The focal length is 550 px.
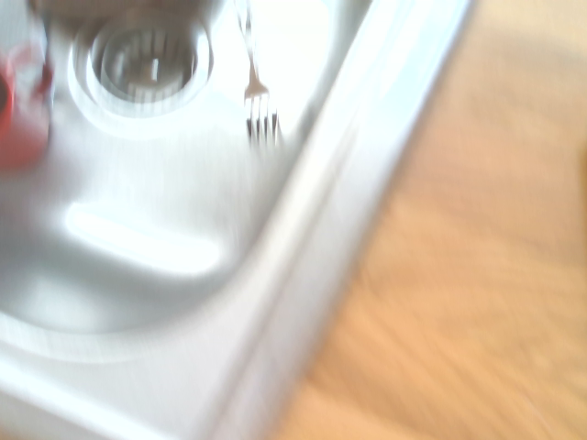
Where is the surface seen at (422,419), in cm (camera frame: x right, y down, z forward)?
(5.8, 9.3, 25.4)

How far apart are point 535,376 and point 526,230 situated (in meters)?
0.066

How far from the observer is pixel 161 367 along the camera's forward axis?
0.858 ft

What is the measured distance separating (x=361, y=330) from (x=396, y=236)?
0.047m

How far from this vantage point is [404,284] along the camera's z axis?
0.850 ft

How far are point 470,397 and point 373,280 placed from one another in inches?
2.66

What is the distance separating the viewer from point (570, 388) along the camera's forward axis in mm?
252

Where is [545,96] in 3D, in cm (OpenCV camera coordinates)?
(11.6, -5.5, 25.9)

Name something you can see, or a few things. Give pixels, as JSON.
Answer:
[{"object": "fork", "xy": [259, 104]}]

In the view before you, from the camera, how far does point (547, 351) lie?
25.4 cm

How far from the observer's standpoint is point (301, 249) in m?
0.261

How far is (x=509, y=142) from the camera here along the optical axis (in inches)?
10.21

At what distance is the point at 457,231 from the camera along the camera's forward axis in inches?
10.19

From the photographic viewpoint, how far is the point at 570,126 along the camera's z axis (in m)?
0.258

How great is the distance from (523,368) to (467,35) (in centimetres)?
15.6
